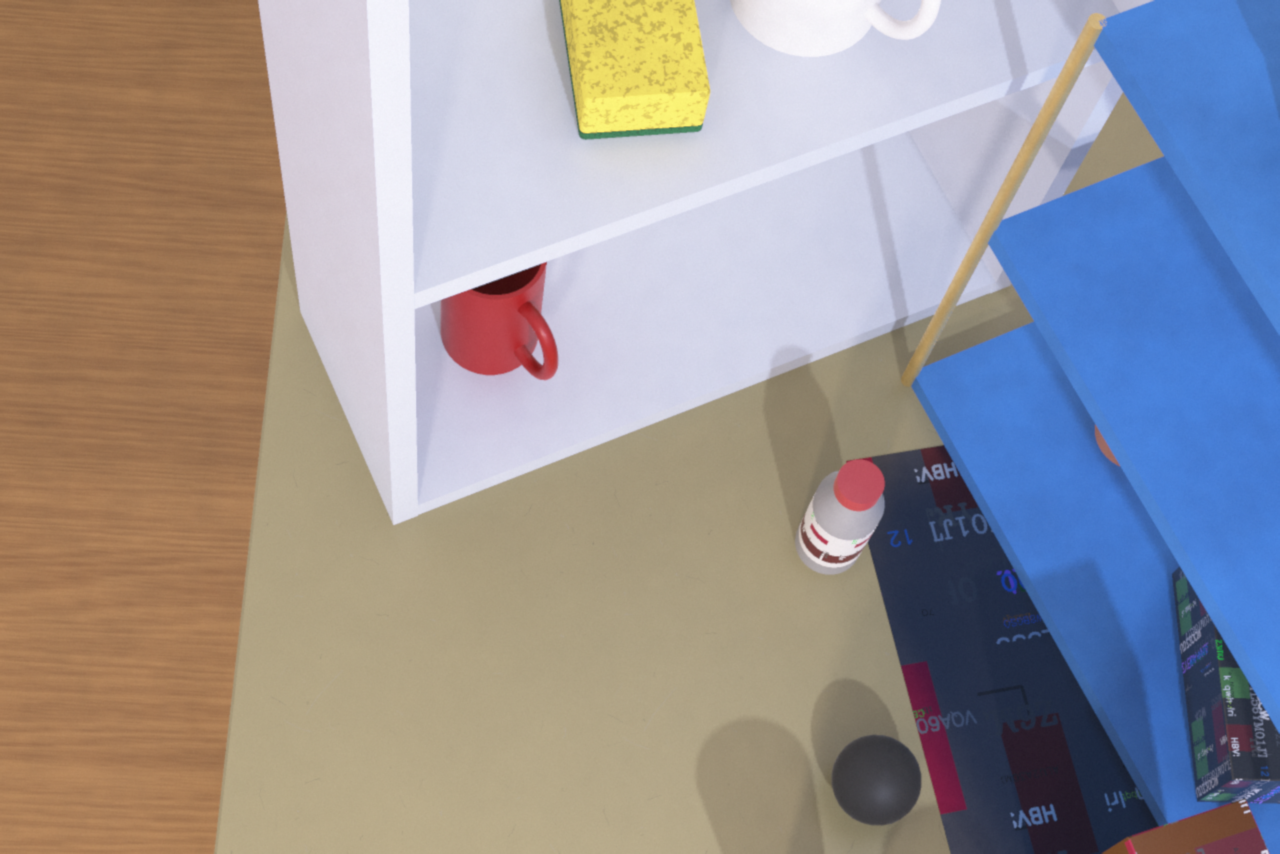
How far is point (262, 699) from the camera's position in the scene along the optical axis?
1.262m

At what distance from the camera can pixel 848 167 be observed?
4.723 ft

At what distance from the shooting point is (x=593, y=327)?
4.491ft

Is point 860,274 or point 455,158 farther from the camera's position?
point 860,274

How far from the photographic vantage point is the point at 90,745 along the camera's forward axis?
218.0cm

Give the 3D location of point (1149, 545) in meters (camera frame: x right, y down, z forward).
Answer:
(0.346, 0.081, 1.347)

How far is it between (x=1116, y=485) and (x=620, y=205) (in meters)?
0.482

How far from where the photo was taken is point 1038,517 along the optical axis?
1.347 m

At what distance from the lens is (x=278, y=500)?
131.6cm

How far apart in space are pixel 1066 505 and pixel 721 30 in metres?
0.442

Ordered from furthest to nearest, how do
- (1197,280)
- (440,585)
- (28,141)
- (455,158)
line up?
1. (28,141)
2. (440,585)
3. (1197,280)
4. (455,158)

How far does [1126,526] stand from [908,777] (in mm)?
254

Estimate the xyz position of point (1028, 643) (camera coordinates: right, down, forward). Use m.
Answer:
(0.260, 0.145, 1.326)

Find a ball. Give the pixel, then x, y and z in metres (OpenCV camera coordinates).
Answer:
(876, 780), at (0.146, 0.218, 1.222)

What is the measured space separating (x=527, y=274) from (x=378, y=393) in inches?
8.15

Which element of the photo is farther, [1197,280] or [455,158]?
[1197,280]

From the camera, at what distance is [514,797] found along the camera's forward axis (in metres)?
1.253

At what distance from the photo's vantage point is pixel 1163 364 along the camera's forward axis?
1163 mm
